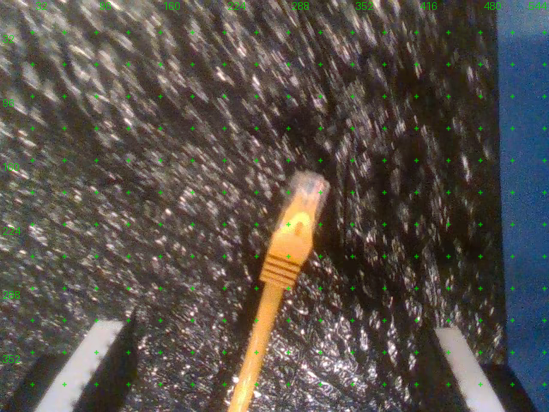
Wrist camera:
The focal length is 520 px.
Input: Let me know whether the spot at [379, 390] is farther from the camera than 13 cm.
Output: yes
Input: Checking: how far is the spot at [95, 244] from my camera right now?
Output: about 17.7 cm
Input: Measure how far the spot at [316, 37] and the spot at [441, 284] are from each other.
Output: about 9.7 cm
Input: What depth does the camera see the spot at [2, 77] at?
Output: about 16.4 cm
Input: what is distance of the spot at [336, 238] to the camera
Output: about 18.3 cm
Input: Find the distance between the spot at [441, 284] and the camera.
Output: about 19.0 cm
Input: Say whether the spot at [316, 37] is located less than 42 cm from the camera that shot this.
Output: yes
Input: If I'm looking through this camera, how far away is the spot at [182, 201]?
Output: about 17.6 cm
